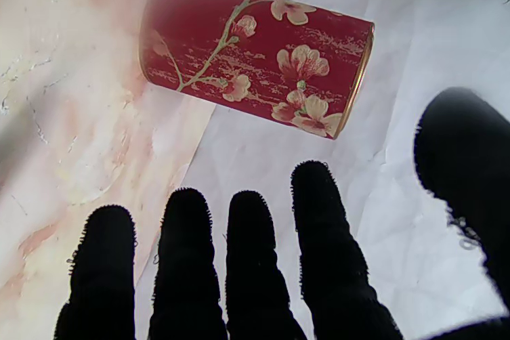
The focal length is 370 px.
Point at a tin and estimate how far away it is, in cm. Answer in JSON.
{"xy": [255, 57], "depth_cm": 28.1}
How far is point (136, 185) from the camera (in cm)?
39.4
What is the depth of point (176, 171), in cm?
50.0
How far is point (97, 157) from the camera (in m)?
0.302
